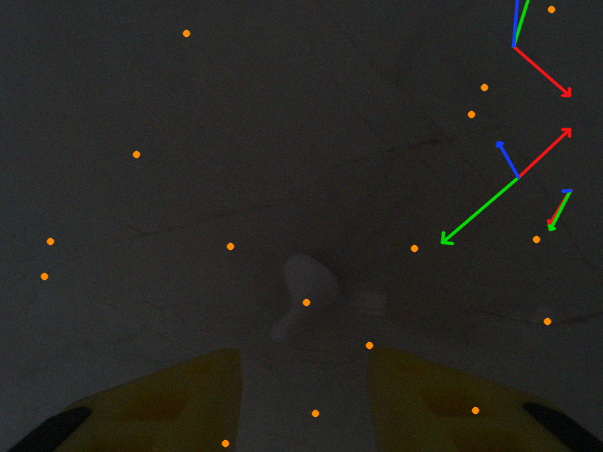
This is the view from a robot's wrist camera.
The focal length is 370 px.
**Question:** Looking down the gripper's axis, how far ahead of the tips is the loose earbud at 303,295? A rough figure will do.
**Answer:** In the pointing direction, the distance still to close between the jaws and the loose earbud at 303,295 is 2 centimeters.

